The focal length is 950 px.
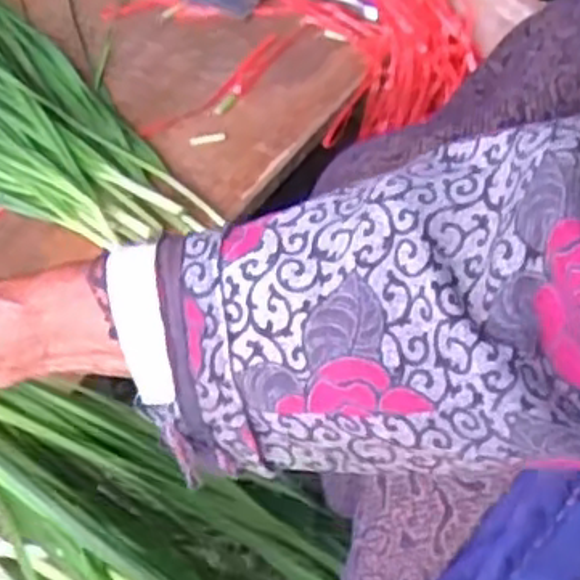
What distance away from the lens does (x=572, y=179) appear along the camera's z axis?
1.120 feet

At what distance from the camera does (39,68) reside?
76.5cm

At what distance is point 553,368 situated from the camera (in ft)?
1.17

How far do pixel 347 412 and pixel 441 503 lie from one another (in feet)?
0.22

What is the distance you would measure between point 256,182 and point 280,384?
0.36 meters

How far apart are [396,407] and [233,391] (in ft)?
0.22

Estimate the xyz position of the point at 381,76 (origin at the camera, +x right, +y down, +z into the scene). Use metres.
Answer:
(0.076, -0.177, 0.789)

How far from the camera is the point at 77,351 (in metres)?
0.41

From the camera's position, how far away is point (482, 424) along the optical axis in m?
0.35

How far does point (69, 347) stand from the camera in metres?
0.41

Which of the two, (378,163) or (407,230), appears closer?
(407,230)

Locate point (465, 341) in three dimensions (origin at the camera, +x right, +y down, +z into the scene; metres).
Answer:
(0.063, 0.018, 0.343)

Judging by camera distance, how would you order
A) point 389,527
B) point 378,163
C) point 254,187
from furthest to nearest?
point 254,187 → point 378,163 → point 389,527

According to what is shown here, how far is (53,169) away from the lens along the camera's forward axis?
683 millimetres

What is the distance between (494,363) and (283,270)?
8.9 centimetres

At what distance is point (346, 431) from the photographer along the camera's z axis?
38.1cm

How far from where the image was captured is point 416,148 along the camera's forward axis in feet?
1.50

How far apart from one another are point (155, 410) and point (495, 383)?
14.5cm

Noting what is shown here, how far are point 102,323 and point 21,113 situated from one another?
0.37m

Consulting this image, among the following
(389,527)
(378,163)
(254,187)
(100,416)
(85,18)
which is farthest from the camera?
(85,18)

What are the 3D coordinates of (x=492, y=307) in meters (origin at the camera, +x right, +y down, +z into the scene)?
(0.074, 0.006, 0.351)

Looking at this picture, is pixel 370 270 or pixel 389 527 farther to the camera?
pixel 389 527
